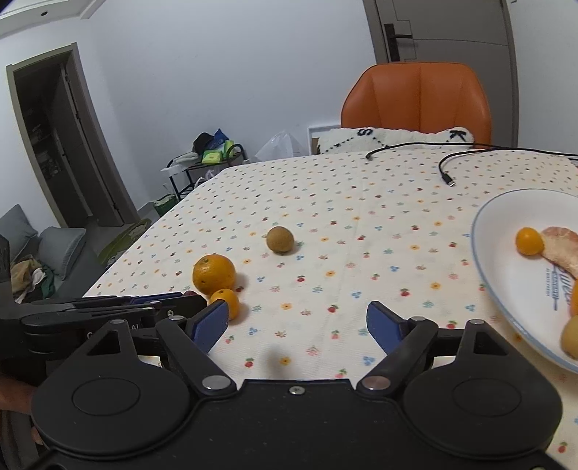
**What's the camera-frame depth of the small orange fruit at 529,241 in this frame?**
0.16 m

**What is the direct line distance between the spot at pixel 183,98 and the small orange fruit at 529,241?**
2.20 m

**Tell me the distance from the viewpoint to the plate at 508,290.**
0.15 m

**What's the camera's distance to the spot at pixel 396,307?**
0.18 m

